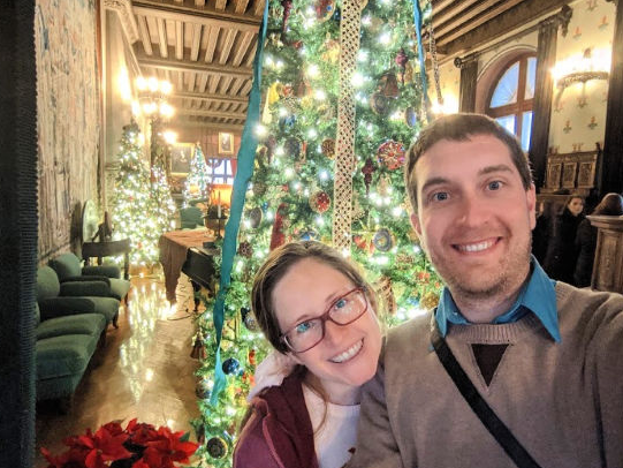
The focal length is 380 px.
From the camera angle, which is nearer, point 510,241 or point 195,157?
point 510,241

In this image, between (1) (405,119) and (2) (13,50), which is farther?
(1) (405,119)

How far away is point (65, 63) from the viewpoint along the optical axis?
15.9 feet

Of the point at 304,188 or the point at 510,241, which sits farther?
the point at 304,188

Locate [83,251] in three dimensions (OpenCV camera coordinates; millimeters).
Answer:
(-3372, 266, 5745)

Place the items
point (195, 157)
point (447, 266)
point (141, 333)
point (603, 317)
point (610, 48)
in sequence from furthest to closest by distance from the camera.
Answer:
point (195, 157), point (610, 48), point (141, 333), point (447, 266), point (603, 317)

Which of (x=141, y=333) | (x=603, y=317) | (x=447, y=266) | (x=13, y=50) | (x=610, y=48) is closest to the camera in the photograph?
(x=13, y=50)

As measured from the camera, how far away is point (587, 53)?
6.04 meters

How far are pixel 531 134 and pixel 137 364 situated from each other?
24.8ft

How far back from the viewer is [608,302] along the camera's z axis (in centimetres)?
93

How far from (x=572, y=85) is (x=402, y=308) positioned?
6.35 meters

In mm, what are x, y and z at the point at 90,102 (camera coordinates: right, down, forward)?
(-3546, -2118, 6243)

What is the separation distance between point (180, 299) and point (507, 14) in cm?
829

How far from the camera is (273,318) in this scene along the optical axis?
1190mm

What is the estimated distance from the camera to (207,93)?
14.9 m

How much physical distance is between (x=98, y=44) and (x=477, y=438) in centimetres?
796

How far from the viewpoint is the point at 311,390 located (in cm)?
120

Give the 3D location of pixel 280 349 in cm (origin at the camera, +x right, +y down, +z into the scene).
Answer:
(-10, 36, 118)

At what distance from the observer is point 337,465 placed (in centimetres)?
110

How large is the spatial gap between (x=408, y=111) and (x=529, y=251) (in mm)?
1357

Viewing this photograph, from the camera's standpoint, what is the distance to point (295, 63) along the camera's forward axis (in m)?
2.16

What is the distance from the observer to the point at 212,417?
2199 mm

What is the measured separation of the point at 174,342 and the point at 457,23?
27.6 feet
